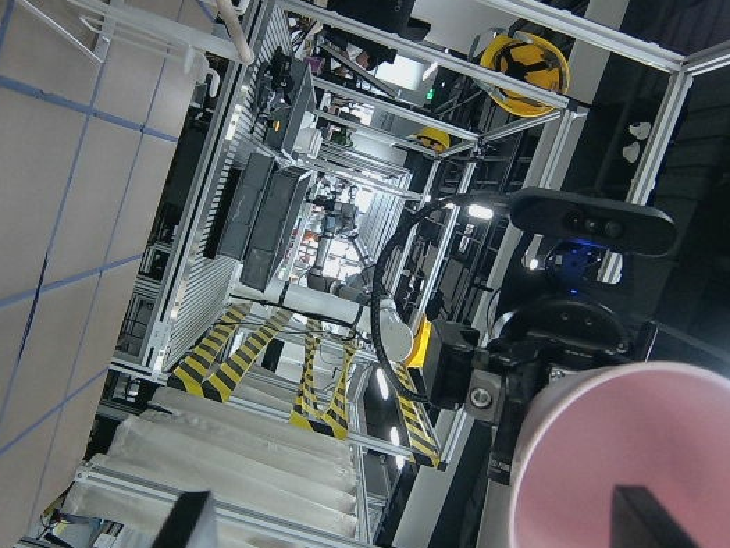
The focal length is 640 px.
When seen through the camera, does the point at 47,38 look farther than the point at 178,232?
No

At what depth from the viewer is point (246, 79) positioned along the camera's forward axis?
1825 millimetres

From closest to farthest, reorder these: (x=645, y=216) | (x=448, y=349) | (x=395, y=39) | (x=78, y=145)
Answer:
1. (x=448, y=349)
2. (x=645, y=216)
3. (x=78, y=145)
4. (x=395, y=39)

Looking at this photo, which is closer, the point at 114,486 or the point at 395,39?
the point at 114,486

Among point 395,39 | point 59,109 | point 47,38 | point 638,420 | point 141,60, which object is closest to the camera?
point 638,420

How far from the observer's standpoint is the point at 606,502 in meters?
0.243

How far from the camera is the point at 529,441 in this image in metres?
0.236

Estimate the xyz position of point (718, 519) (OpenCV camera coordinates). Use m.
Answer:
(0.124, 0.086, 0.227)

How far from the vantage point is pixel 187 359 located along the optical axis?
215.9 centimetres

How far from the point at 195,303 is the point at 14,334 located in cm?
143.6

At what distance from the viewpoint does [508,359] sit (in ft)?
0.935

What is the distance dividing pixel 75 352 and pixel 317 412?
120.7cm

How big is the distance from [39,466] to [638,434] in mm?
1091

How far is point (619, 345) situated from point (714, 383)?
0.097m

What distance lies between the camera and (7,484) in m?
0.954

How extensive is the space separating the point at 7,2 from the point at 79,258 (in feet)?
1.495

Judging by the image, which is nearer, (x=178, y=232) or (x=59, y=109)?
(x=59, y=109)

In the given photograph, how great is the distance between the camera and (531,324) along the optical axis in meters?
0.327

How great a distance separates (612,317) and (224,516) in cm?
156.0

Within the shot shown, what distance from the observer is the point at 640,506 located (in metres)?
0.132

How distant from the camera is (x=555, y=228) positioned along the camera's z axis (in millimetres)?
345

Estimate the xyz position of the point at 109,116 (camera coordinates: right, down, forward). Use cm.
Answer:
(-34.7, -21.4, 86.9)

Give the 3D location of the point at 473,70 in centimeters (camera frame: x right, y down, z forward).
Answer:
(30.8, -57.9, 183.0)
